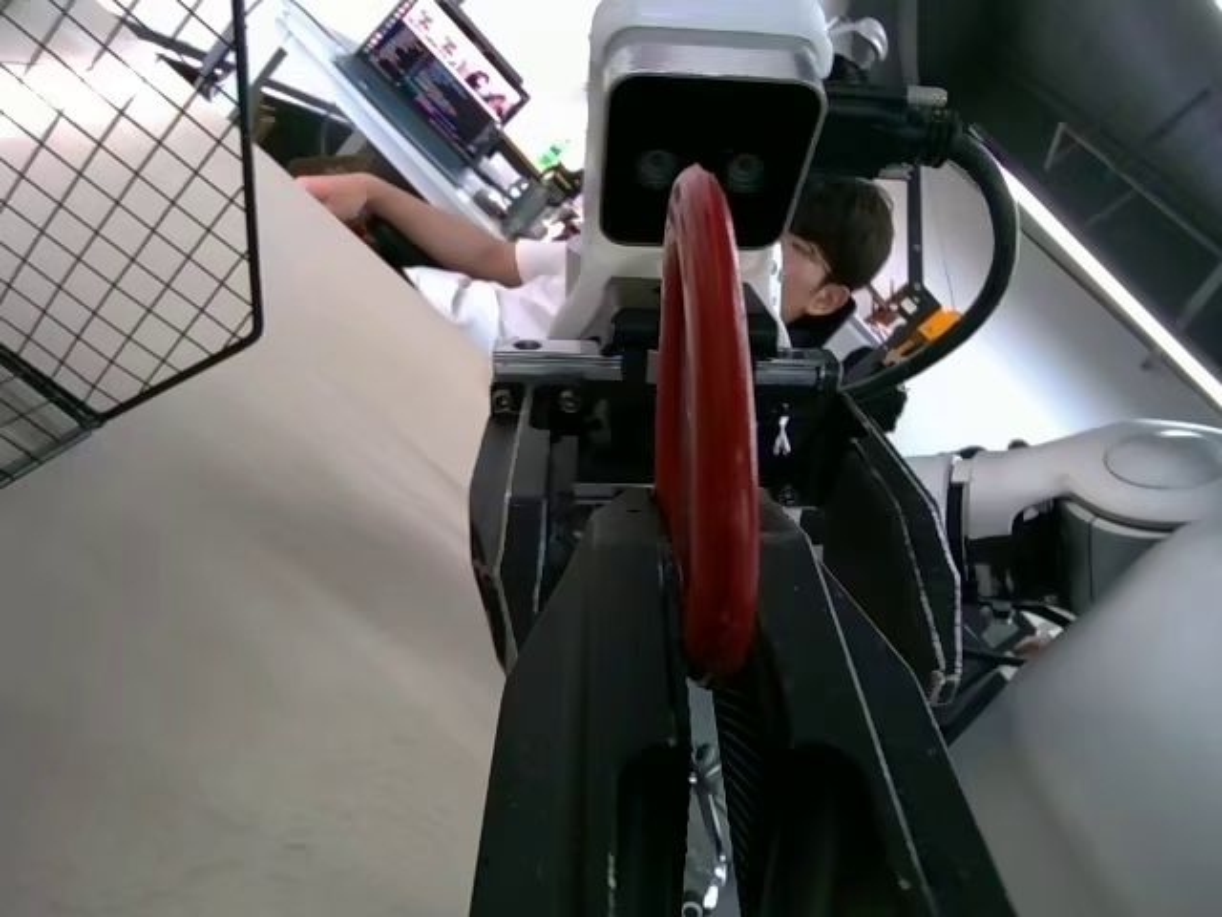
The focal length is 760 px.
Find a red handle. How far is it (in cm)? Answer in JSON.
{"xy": [707, 472], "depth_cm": 6.4}
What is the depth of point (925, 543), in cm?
12.9
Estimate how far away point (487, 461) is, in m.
0.150
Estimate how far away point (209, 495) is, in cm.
28.6
